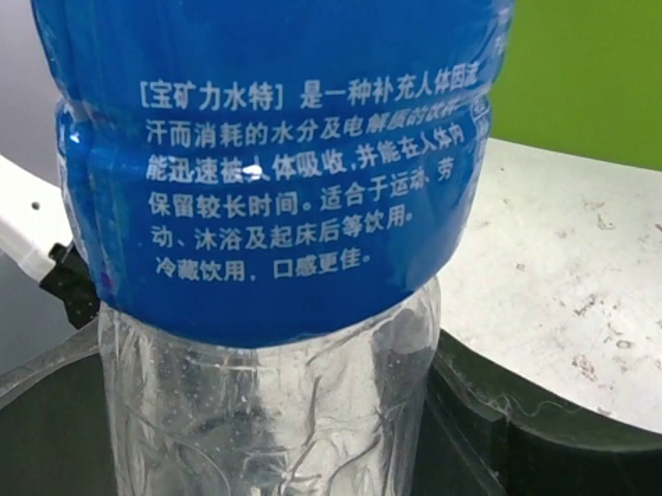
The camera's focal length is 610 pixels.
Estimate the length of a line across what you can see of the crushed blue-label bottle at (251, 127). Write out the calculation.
Actual span ≈ 5.4 cm
Opposite edges: (57, 127), (488, 127)
Span in the image = 488 - 57 = 431 px
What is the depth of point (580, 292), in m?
0.460
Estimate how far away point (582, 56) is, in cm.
47.0
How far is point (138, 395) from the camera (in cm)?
9.3
